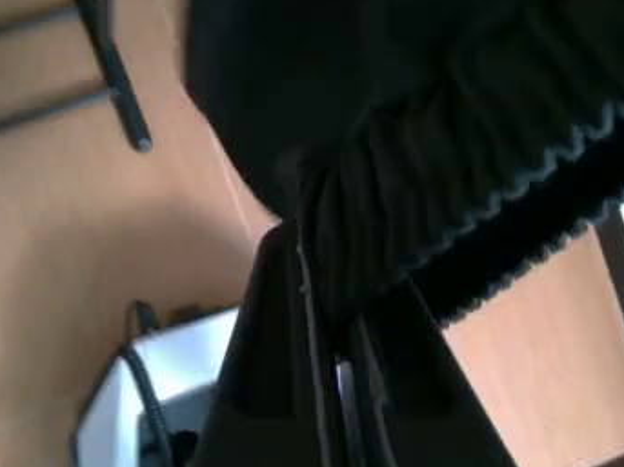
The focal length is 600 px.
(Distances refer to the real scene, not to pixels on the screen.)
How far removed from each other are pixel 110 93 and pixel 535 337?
108.0cm

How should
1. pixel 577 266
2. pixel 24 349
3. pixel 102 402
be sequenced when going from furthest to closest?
pixel 577 266 → pixel 24 349 → pixel 102 402

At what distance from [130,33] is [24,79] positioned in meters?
0.214

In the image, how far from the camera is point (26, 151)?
1.060m

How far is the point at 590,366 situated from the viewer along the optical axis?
1465mm

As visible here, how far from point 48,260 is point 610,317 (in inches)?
51.30

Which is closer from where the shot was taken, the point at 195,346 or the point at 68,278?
the point at 195,346

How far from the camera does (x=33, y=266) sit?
41.48 inches

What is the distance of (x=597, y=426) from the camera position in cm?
146.4

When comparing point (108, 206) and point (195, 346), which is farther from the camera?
point (108, 206)

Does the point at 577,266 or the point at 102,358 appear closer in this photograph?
the point at 102,358

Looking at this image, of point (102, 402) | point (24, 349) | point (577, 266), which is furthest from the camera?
point (577, 266)

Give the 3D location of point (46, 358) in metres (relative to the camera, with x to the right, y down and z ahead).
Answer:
(-0.486, 0.230, 1.052)

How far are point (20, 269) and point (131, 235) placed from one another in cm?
20.8

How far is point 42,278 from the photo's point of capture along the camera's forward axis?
1.057 metres

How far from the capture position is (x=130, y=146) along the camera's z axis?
1123mm

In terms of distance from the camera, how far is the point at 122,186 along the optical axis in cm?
111.5

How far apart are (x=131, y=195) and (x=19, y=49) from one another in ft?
1.077

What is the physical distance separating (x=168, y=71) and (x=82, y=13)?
0.602 feet

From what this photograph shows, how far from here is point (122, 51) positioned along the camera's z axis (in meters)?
1.130

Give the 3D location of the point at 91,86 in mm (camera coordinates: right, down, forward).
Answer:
(-412, -276, 1104)

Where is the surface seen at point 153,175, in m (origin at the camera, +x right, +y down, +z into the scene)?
(-0.304, -0.112, 1.136)

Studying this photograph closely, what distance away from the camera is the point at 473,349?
1358 millimetres
